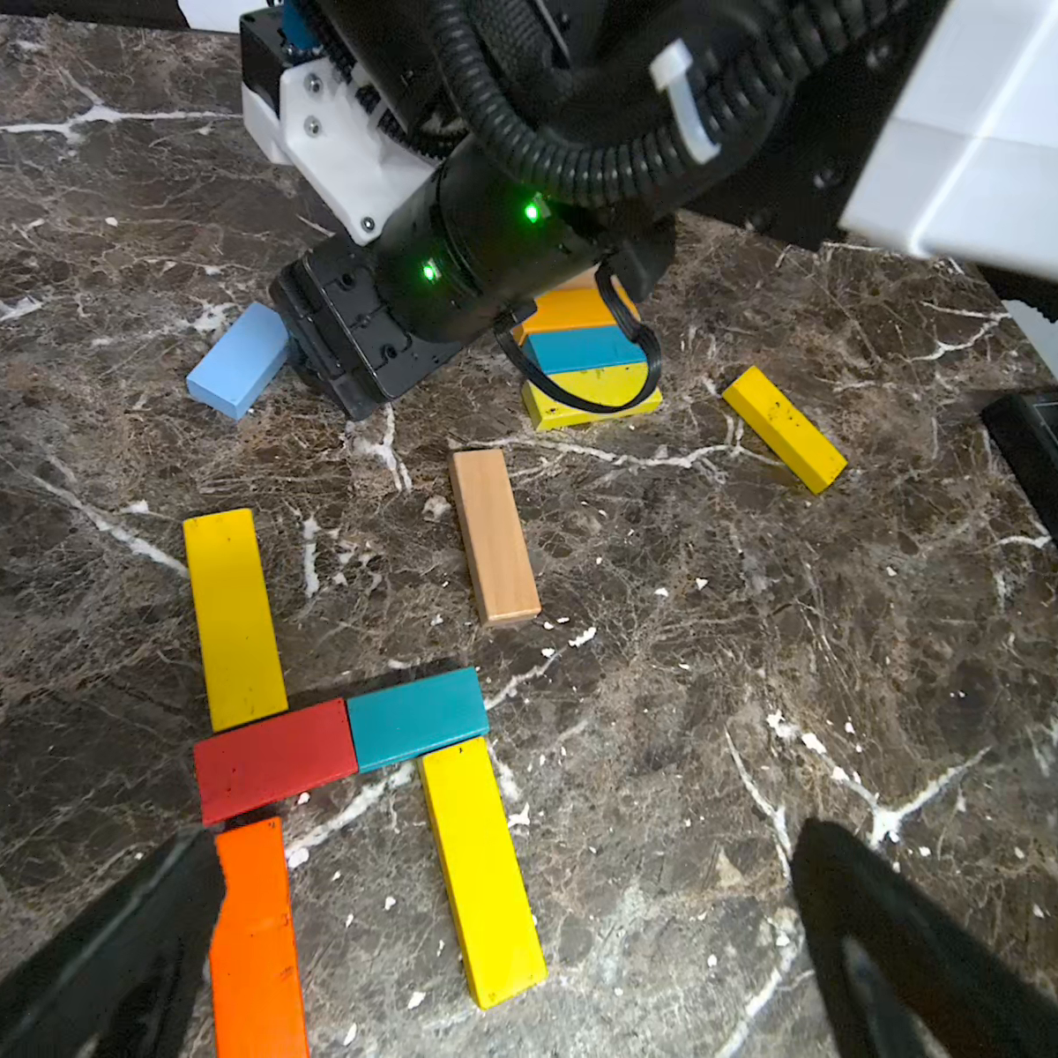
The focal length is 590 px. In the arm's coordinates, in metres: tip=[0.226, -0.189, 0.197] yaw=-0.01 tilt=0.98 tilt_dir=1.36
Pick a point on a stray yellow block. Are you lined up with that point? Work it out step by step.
Stray yellow block: at (469, 821)
Spot straight below the gripper: (378, 848)
Error right in the picture: about 0.036 m
Error up in the picture: about 0.009 m
Picture right, in the arm's axes = (cos(yaw), sin(yaw)) = (cos(-0.01), sin(-0.01)) = (1.000, -0.010)
Picture up, in the arm's axes = (-sin(yaw), cos(yaw)) = (0.010, 1.000)
Move = error right * picture right + error up * picture up = 0.036 * (1.000, -0.010) + 0.009 * (0.010, 1.000) = (0.036, 0.009) m
New position = tip + move = (0.226, -0.189) + (0.036, 0.009) = (0.262, -0.180) m
Length of the move = sqrt(0.036^2 + 0.009^2) = 0.037 m
Lined up (within 0.02 m)? 0.037 >= 0.02, so no
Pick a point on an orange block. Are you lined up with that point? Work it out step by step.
Orange block: at (251, 957)
Spot straight below the gripper: (378, 848)
Error right in the picture: about -0.044 m
Error up in the picture: about -0.032 m
Picture right, in the arm's axes = (cos(yaw), sin(yaw)) = (cos(-0.01), sin(-0.01)) = (1.000, -0.010)
Picture up, in the arm's axes = (-sin(yaw), cos(yaw)) = (0.010, 1.000)
Move = error right * picture right + error up * picture up = -0.044 * (1.000, -0.010) + (-0.032) * (0.010, 1.000) = (-0.044, -0.032) m
New position = tip + move = (0.226, -0.189) + (-0.044, -0.032) = (0.182, -0.221) m
Length of the move = sqrt((-0.044)^2 + (-0.032)^2) = 0.054 m
Lined up (within 0.02 m)? 0.054 >= 0.02, so no
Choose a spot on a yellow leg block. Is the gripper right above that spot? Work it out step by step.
Yellow leg block: at (227, 585)
Spot straight below the gripper: (378, 848)
Error right in the picture: about -0.077 m
Error up in the picture: about 0.097 m
Picture right, in the arm's axes = (cos(yaw), sin(yaw)) = (cos(-0.01), sin(-0.01)) = (1.000, -0.010)
Picture up, in the arm's axes = (-sin(yaw), cos(yaw)) = (0.010, 1.000)
Move = error right * picture right + error up * picture up = -0.077 * (1.000, -0.010) + 0.097 * (0.010, 1.000) = (-0.076, 0.098) m
New position = tip + move = (0.226, -0.189) + (-0.076, 0.098) = (0.150, -0.091) m
Length of the move = sqrt((-0.076)^2 + 0.098^2) = 0.124 m
Lined up (within 0.02 m)? 0.124 >= 0.02, so no
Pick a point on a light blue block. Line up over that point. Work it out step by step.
Light blue block: at (240, 365)
Spot straight below the gripper: (378, 848)
Error right in the picture: about -0.092 m
Error up in the picture: about 0.210 m
Picture right, in the arm's axes = (cos(yaw), sin(yaw)) = (cos(-0.01), sin(-0.01)) = (1.000, -0.010)
Picture up, in the arm's axes = (-sin(yaw), cos(yaw)) = (0.010, 1.000)
Move = error right * picture right + error up * picture up = -0.092 * (1.000, -0.010) + 0.210 * (0.010, 1.000) = (-0.090, 0.211) m
New position = tip + move = (0.226, -0.189) + (-0.090, 0.211) = (0.136, 0.022) m
Length of the move = sqrt((-0.090)^2 + 0.211^2) = 0.229 m
Lined up to begin with (within 0.02 m)? 0.229 >= 0.02, so no
